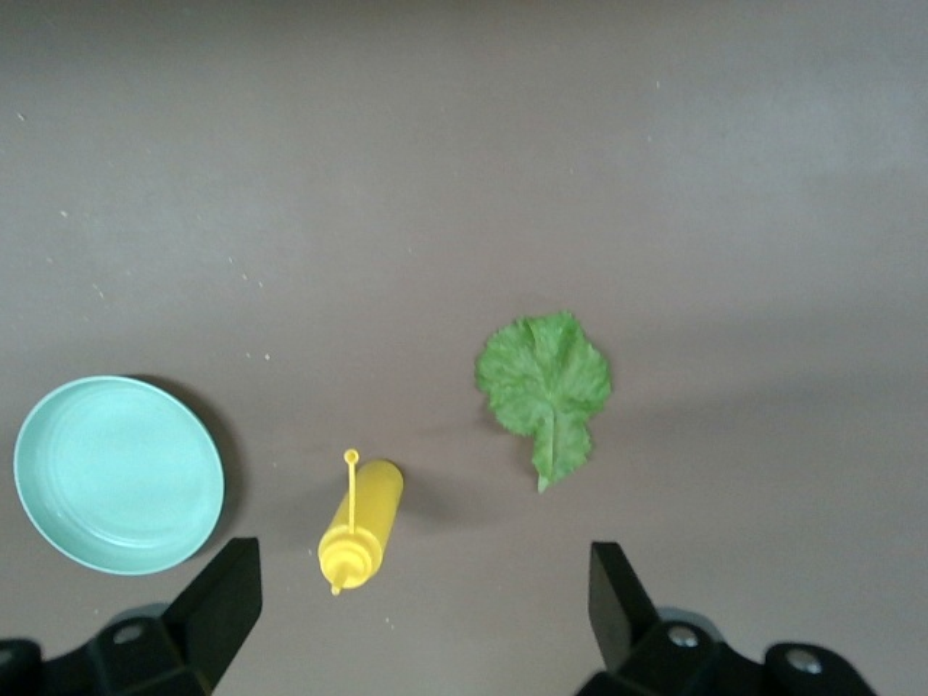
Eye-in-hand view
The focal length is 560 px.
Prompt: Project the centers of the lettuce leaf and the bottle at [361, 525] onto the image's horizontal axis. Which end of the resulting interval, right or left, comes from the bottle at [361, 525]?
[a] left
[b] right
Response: [a]

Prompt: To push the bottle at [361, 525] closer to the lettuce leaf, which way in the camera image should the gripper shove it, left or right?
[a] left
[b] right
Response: [b]

